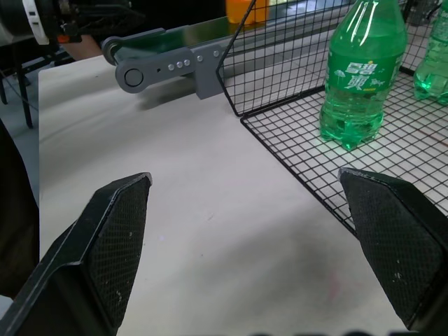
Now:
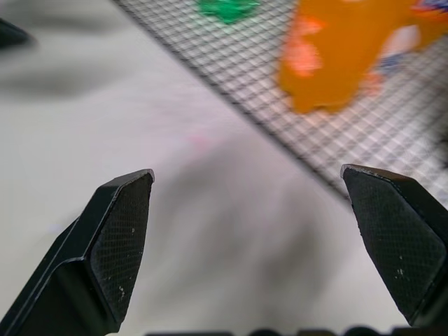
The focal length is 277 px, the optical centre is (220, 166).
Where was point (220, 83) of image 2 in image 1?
hidden
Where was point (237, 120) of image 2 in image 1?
hidden
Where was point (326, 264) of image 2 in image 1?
out of view
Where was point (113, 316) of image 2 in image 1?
on the gripper
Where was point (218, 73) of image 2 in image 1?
hidden
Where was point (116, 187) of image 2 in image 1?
on the gripper
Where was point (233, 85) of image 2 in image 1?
hidden
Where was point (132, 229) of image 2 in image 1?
on the gripper
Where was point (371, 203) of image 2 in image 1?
on the gripper
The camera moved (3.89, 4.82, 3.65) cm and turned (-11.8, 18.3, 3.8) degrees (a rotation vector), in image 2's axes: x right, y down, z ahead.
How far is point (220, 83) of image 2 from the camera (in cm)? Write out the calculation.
Match in image 1: hidden, so can't triangulate
Estimated depth ≈ 22.2 cm
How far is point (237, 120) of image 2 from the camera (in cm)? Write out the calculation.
Match in image 1: hidden, so can't triangulate
Estimated depth ≈ 20.1 cm
